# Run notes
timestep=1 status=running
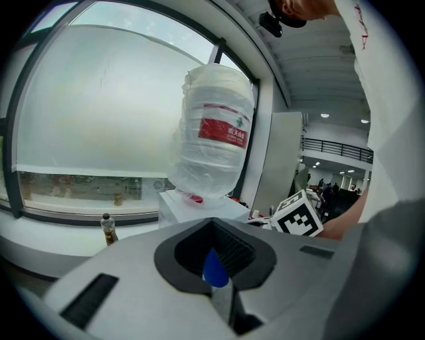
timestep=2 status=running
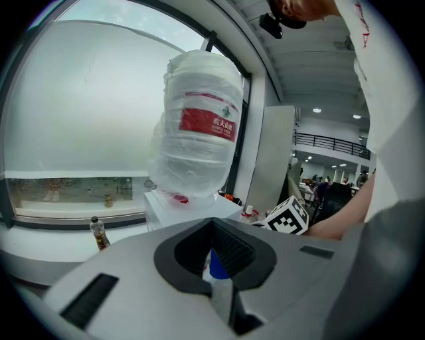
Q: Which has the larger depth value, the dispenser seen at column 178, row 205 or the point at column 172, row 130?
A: The dispenser seen at column 178, row 205.
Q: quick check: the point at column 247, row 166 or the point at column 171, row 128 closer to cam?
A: The point at column 171, row 128.
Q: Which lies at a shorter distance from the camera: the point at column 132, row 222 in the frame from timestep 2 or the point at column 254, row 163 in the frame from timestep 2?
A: The point at column 132, row 222 in the frame from timestep 2.
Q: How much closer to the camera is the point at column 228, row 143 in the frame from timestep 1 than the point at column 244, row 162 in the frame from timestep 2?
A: 1.152 m.
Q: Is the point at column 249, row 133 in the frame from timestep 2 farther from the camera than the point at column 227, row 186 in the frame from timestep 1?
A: Yes.
